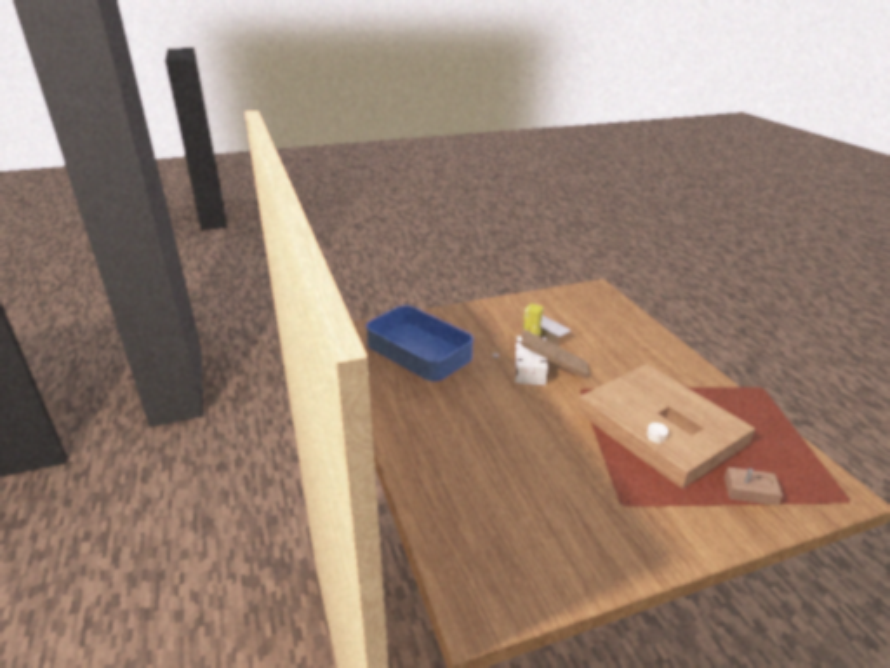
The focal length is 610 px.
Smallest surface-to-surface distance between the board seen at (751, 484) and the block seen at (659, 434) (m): 0.02 m
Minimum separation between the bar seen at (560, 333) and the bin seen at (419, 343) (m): 0.15 m
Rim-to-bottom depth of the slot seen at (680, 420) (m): 0.02 m
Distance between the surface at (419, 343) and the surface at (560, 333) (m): 0.27 m
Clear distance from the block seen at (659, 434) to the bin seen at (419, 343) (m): 0.22 m
